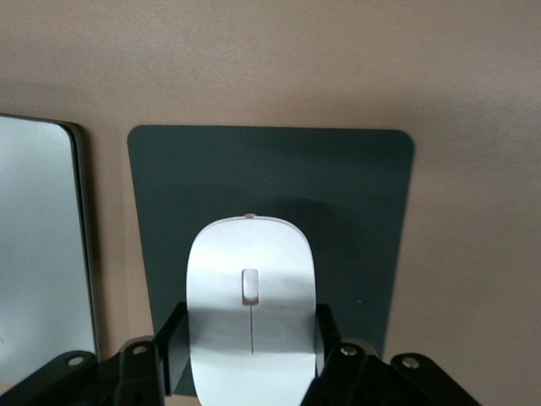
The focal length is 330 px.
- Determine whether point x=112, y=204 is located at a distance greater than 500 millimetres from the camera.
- Nope.
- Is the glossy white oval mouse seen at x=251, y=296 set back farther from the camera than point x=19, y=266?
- Nope.
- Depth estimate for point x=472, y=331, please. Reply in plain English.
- Looking through the camera, point x=472, y=331 is about 207 millimetres away.
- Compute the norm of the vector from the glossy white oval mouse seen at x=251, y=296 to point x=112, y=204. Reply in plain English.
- In the real scene, the glossy white oval mouse seen at x=251, y=296 and point x=112, y=204 are separated by 120 millimetres, point to point.
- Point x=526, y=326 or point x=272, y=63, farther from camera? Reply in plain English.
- Given point x=526, y=326 and point x=272, y=63, the farther one from the lens is point x=526, y=326.
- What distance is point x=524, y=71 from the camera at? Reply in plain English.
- Point x=524, y=71 lies at roughly 158 millimetres from the camera.
